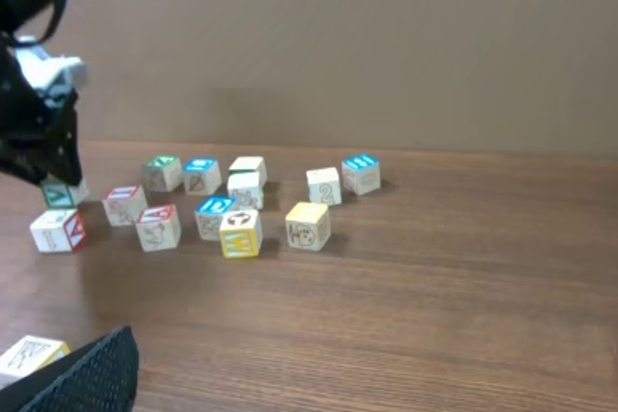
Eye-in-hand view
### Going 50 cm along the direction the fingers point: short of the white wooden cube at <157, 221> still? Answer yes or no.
no

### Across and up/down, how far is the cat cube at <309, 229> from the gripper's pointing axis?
7.0 cm to the left and 16.1 cm down

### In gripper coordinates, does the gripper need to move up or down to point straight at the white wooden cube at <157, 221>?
down

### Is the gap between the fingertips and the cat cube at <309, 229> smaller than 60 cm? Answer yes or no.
yes

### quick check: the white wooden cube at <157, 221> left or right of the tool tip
left

